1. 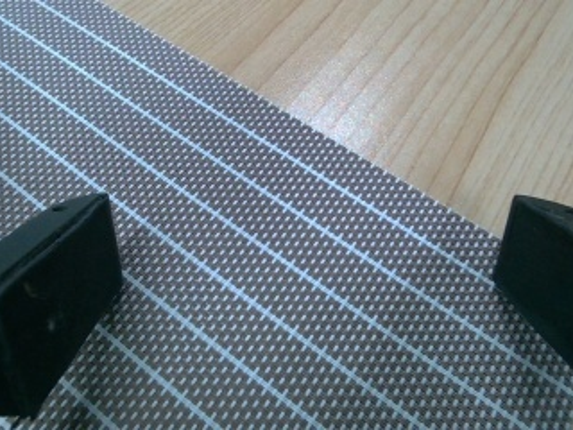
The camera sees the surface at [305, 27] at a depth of 13 centimetres.
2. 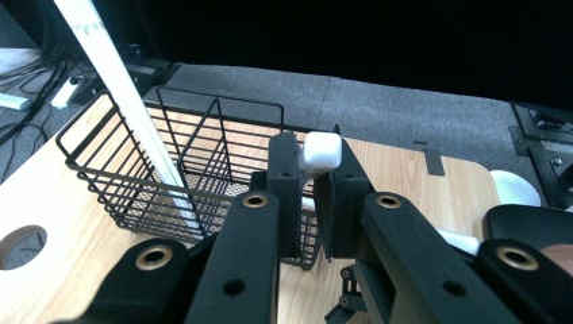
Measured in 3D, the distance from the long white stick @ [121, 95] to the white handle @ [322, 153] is 23 centimetres.
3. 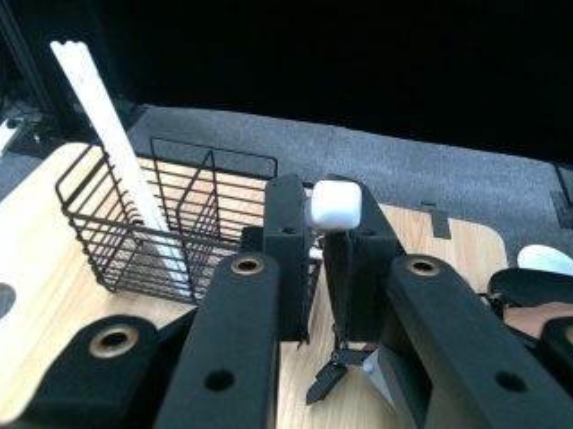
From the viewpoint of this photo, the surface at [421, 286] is 7 centimetres away.
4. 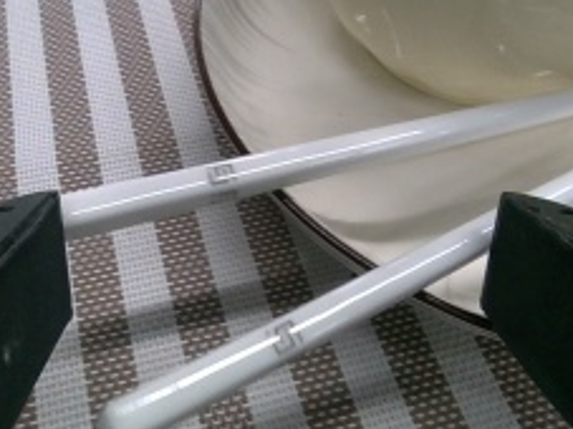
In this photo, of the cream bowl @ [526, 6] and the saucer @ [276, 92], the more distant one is the saucer.
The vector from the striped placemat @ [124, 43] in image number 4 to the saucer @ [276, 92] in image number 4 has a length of 6 centimetres.
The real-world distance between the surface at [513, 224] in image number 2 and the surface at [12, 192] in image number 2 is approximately 58 centimetres.
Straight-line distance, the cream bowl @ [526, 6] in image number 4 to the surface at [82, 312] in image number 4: 12 centimetres.
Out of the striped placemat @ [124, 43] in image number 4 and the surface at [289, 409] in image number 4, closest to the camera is the surface at [289, 409] in image number 4.
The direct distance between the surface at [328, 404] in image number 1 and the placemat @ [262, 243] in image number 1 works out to 4 centimetres.
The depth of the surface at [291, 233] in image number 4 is 15 centimetres.
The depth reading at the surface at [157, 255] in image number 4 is 14 centimetres.
